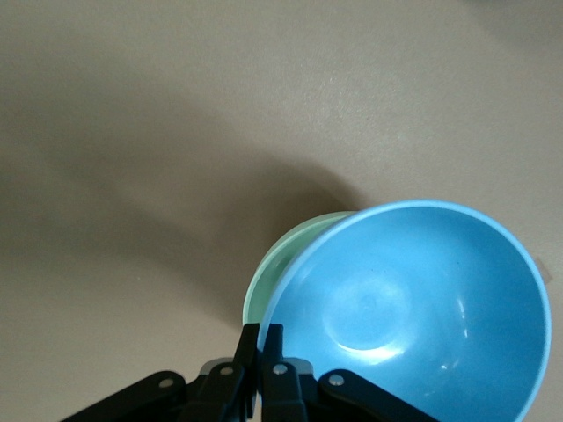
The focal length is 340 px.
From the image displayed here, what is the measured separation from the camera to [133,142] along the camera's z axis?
8.72 inches

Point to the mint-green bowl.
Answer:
(280, 266)

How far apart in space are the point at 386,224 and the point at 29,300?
255 millimetres

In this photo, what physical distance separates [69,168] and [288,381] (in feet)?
0.654

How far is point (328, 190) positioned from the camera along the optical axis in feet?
0.803

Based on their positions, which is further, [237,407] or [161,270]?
[161,270]

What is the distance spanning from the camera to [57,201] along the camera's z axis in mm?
227

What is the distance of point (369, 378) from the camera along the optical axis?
0.599 feet

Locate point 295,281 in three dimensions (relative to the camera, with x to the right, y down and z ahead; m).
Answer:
(0.005, 0.033, 0.169)

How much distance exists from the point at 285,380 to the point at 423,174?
191mm

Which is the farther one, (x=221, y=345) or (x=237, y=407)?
(x=221, y=345)

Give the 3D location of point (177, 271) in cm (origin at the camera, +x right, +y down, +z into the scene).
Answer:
(-7.9, 4.2, 25.1)

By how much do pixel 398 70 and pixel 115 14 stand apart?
17.9cm

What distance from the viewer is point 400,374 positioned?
18.1 cm

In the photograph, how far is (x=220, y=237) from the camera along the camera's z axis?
0.809 ft

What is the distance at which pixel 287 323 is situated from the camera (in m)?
0.170

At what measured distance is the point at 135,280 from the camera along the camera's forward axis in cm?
24.9

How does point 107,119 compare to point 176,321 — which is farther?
point 176,321
